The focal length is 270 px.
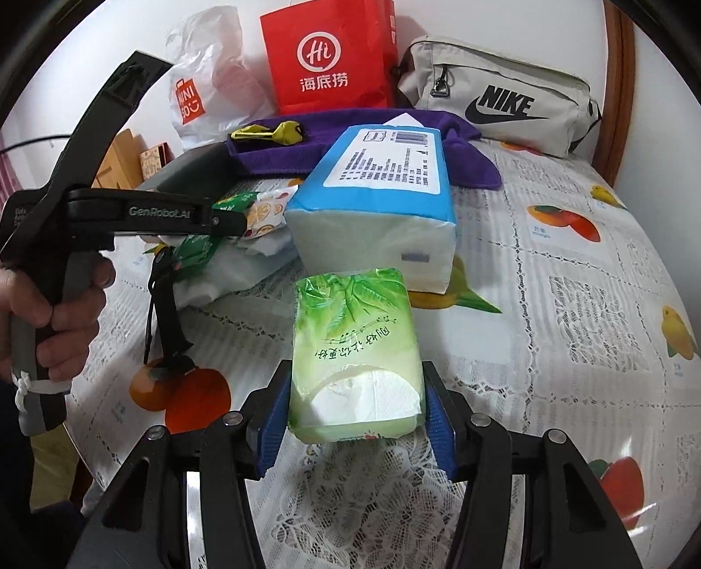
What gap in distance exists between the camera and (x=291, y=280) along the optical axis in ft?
0.578

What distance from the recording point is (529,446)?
0.189ft

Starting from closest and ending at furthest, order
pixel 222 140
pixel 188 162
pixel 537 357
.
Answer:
pixel 537 357
pixel 188 162
pixel 222 140

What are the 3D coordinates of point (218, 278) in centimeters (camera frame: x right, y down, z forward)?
(-8.1, -0.4, 15.4)

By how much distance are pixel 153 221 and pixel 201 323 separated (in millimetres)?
83

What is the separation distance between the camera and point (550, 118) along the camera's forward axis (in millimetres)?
292

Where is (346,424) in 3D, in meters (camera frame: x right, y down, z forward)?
(-0.002, 0.049, 0.087)

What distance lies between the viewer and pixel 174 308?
0.148 metres

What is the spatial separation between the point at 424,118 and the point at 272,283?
0.369 metres

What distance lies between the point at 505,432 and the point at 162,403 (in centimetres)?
17.2

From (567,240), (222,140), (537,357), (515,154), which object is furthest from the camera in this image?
(222,140)

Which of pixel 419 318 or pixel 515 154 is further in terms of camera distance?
pixel 515 154

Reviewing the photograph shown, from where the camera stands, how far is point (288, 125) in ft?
1.146

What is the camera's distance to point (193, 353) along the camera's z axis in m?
0.146

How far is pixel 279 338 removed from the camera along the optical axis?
0.147m

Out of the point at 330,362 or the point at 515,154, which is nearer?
the point at 330,362

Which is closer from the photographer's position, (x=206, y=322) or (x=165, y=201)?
(x=165, y=201)

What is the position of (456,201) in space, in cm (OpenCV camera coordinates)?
(9.6, -7.7, 22.8)

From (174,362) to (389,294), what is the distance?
0.455 feet

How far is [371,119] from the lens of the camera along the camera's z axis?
1.294 feet

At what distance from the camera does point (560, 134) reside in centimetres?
30.2

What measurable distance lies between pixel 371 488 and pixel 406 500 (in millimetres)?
16

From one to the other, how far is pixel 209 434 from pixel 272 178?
296 millimetres
